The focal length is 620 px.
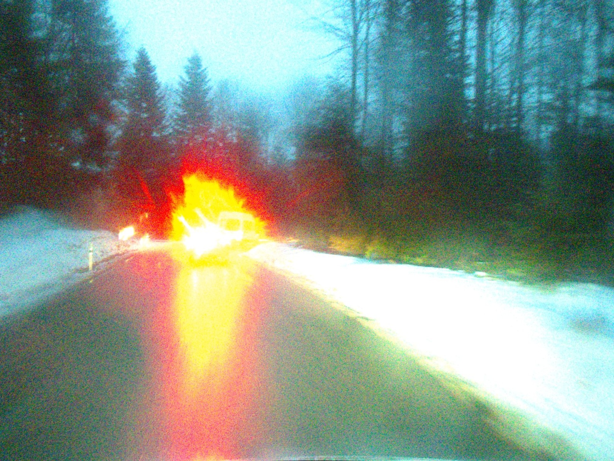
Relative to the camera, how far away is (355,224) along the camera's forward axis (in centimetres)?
2641

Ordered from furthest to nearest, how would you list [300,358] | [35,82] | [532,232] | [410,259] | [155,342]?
1. [35,82]
2. [410,259]
3. [532,232]
4. [155,342]
5. [300,358]

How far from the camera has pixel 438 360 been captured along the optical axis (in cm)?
714

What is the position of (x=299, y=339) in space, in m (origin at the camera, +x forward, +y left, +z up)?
(8.42, 0.11, -1.40)

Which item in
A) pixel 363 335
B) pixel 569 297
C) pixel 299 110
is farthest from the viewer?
pixel 299 110

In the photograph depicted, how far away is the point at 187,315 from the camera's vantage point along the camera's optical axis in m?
10.7

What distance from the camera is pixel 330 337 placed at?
8717 millimetres

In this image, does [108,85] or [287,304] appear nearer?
[287,304]

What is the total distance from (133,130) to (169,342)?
246ft

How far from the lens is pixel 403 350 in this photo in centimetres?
780

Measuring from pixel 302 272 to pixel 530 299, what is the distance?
9.70 metres

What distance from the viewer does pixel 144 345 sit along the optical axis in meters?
7.94

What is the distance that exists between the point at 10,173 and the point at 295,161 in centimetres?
1489

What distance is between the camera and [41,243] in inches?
909

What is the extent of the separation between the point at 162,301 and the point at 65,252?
12253 mm

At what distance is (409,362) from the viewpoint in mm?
7047

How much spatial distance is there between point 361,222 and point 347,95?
34.8ft

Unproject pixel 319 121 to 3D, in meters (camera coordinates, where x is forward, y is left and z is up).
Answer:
(34.53, -0.73, 5.76)

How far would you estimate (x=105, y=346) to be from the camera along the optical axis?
8.02 m

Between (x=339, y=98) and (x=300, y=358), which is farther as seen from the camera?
(x=339, y=98)

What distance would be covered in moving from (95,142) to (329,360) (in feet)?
112

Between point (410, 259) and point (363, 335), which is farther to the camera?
point (410, 259)

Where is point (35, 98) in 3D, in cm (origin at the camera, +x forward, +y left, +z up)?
(3245, 1416, 653)
